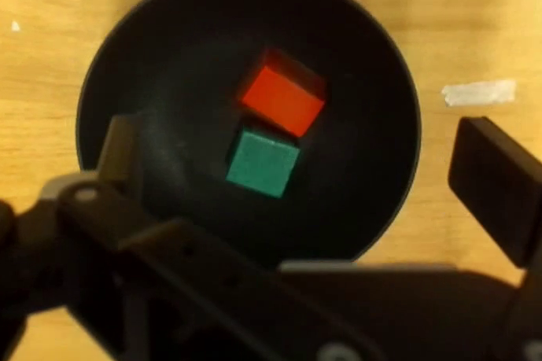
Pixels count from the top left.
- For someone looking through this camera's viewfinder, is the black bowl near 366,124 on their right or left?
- Right
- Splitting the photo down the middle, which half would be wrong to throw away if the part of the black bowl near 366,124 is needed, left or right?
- Right
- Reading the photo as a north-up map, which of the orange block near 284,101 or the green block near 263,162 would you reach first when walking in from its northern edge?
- The orange block
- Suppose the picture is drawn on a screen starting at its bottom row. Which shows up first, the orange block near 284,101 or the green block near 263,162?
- The green block
